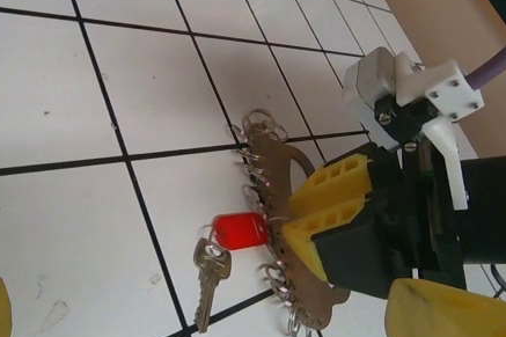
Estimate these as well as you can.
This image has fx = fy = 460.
Query: how wide is the small red-headed key, more than 9.4 millimetres? (yes/no)
Result: Yes
Query: Can you tell how far the small red-headed key is from the camera?
Result: Around 296 millimetres.
